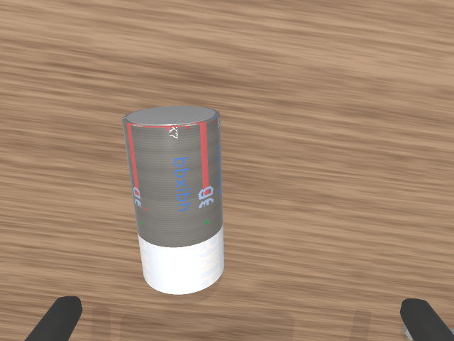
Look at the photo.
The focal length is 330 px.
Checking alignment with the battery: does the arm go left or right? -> Hmm, left.
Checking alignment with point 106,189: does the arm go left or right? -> Hmm, left.
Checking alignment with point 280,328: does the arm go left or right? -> Hmm, right.
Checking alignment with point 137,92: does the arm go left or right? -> Hmm, left.
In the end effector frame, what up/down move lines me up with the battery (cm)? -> That's 3.6 cm up, gripper frame.
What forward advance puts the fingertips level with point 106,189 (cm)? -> 2.5 cm ahead.
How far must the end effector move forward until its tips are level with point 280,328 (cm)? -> It's 2.6 cm.
